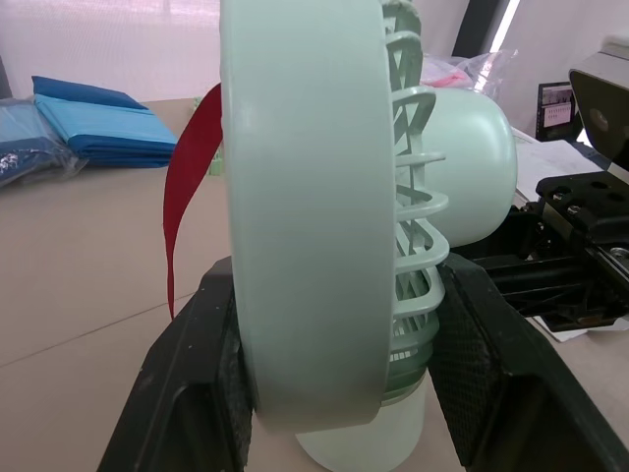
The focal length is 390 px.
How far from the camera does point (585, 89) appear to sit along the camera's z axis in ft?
0.459

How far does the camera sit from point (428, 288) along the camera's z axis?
73 millimetres

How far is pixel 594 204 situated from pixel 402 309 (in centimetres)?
10.8

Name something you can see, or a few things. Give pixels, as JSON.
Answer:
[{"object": "red strip", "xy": [188, 188]}]

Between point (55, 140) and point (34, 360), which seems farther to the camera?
point (55, 140)

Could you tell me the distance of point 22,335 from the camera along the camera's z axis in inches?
9.34

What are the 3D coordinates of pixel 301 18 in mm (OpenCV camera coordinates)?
(-2, -33, 59)

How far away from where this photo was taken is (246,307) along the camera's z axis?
0.059m

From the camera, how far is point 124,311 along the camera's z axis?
26.4 cm

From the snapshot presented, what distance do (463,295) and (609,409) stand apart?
294 mm

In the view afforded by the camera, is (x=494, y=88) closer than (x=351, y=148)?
No

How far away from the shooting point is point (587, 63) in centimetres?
13.6

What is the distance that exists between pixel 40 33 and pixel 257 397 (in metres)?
0.664

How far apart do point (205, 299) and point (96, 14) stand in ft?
2.165

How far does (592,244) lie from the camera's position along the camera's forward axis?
0.411 feet

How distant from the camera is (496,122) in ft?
0.375

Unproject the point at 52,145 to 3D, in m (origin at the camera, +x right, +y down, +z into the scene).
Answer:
(-0.238, -0.082, 0.350)

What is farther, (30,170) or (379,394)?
(30,170)
